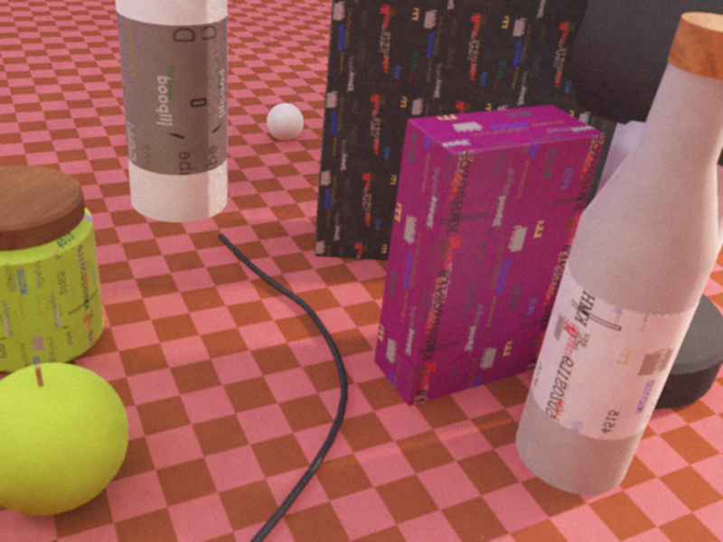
What's the distance to the ball at (285,122) from the camera position in m? Digits only.
0.698
In terms of distance from the camera, by what margin does point (276,109) exceed point (73,391) in m? Digits only.
0.380
Give me the range from the camera to the bottle at (632,280). I need it in m. Digits only.
0.312
So how far away from us is the box at (480,245) in this picture in m? Digits only.
0.378
What depth would a depth sensor at the camera report for point (152,80) in m? Digits only.
0.510
Compute the depth of point (33,333) in camera coordinates. I need it in m. Digits only.
0.396
Let me know whether point (647,537) is farther from the camera than 0.26 metres.
Yes
How far apart are the box at (480,245) and the ball at (285,122) in real space, point to point in m? Digits only.
0.369
